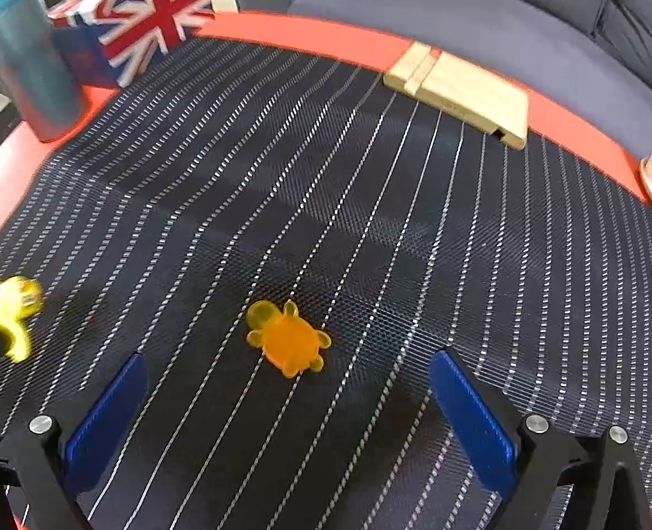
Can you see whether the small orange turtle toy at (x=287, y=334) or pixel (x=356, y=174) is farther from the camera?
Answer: Pixel (x=356, y=174)
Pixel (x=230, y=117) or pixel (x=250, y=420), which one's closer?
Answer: Pixel (x=250, y=420)
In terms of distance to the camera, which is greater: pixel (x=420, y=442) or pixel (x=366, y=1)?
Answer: Pixel (x=366, y=1)
